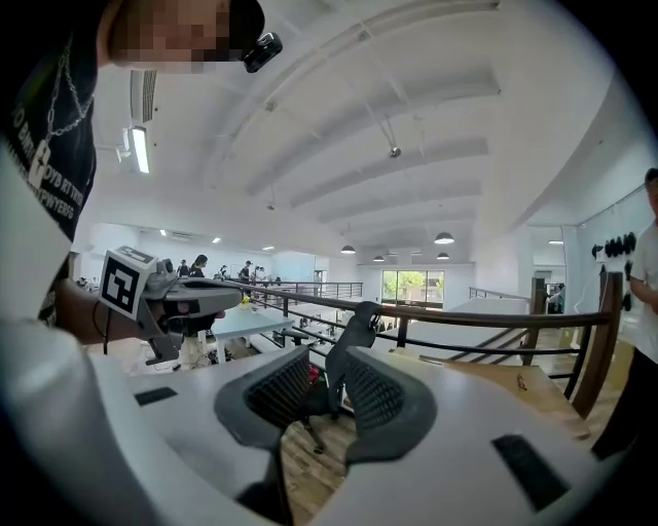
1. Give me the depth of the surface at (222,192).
about 3.50 metres
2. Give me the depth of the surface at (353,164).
about 3.09 metres
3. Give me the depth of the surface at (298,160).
about 2.73 metres
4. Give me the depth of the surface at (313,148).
about 2.47 metres
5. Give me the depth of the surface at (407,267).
about 6.21 metres
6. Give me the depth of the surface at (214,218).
about 3.57 metres
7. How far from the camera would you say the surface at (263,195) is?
about 4.17 metres
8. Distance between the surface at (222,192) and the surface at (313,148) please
about 2.80 metres
